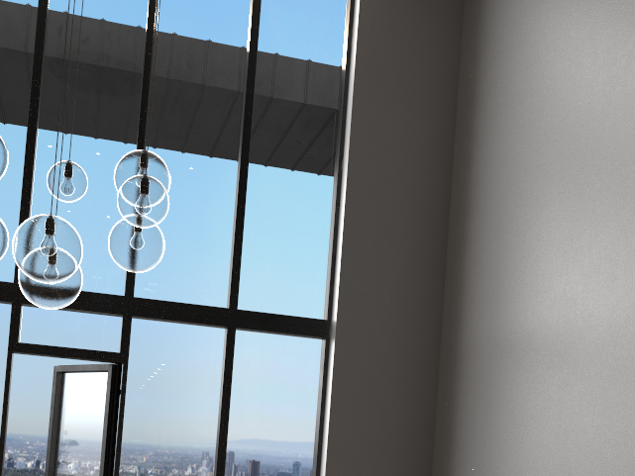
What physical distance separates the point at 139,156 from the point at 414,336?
4.45 m

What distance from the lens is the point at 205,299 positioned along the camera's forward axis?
7.37m

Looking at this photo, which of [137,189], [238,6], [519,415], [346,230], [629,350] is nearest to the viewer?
[137,189]

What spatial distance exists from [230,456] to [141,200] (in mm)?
4403

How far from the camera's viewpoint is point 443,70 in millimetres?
8131

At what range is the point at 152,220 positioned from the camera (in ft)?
10.5

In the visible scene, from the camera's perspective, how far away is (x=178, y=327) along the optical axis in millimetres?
7255

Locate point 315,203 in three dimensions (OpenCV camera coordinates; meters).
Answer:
(-0.02, -0.29, 7.83)

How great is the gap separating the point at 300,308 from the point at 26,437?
58.3 ft

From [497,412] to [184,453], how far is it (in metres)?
2.59

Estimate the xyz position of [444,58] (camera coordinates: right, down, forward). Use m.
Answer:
(1.11, -1.53, 8.16)

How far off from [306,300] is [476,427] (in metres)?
1.91

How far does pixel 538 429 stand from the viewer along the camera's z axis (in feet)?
18.6

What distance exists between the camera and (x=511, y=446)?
19.7 ft

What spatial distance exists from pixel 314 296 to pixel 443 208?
137 centimetres

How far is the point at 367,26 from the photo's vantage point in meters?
8.02

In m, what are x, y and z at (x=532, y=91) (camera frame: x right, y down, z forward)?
(1.56, -1.03, 6.69)

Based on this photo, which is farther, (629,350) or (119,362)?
(119,362)

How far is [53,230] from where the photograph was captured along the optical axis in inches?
119

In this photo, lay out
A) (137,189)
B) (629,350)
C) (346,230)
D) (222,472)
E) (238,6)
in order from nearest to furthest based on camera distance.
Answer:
(137,189) → (629,350) → (222,472) → (346,230) → (238,6)

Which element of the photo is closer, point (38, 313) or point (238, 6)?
point (38, 313)

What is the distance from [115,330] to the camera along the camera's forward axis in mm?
7112

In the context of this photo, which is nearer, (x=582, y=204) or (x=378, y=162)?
(x=582, y=204)
